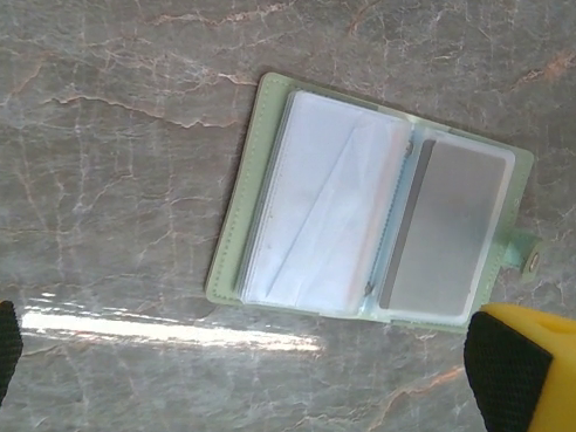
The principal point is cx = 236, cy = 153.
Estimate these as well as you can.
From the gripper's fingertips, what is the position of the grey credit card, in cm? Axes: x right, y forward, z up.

[10.5, 13.7, -0.7]

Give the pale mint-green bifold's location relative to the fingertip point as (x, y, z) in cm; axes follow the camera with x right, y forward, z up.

[0.4, 11.3, 0.9]

